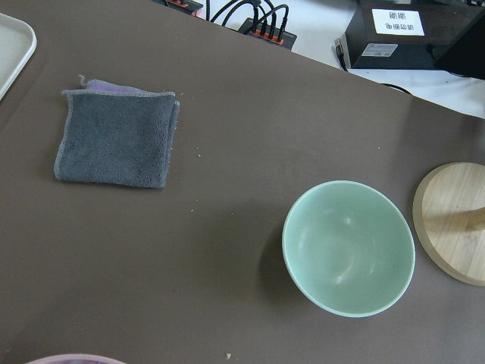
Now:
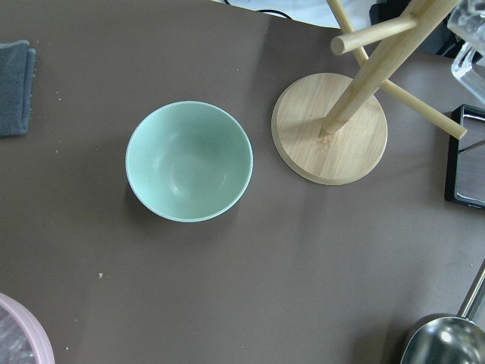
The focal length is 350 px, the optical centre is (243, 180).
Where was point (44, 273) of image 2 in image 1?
[169, 345]
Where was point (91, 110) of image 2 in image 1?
[230, 171]
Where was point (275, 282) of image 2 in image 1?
out of view
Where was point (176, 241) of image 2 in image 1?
[311, 328]
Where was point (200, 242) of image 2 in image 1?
[336, 332]
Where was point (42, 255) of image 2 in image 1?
[168, 324]
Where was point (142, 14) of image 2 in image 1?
[285, 79]
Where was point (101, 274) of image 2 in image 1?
[229, 355]
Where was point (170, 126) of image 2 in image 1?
[321, 203]
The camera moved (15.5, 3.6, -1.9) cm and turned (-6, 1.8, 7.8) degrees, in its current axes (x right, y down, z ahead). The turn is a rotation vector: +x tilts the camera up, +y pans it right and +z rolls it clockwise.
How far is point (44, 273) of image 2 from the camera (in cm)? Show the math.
In image 1: (169, 345)
Lens distortion: small
Without the rotation = (169, 345) rotated by (6, -1.8, -7.8) degrees = (181, 312)
Shift in x = 181 - 44 = 137 px
Pixels from centre = 181 - 243 = -62 px
Depth = (focal length * move right - pixels from centre * move ahead) / shift = (350 * 15.5 - (-62) * (-1.9)) / 137 = (5425 - 117.8) / 137 = 5307.2 / 137 = 38.7 cm
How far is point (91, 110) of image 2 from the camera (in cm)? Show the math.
In image 1: (230, 171)
Lens distortion: small
Without the rotation = (230, 171) rotated by (6, -1.8, -7.8) degrees = (215, 137)
Shift in x = 215 - 91 = 124 px
Pixels from centre = 215 - 243 = -28 px
Depth = (focal length * move right - pixels from centre * move ahead) / shift = (350 * 15.5 - (-28) * (-1.9)) / 124 = (5425 - 53.2) / 124 = 5371.8 / 124 = 43.3 cm
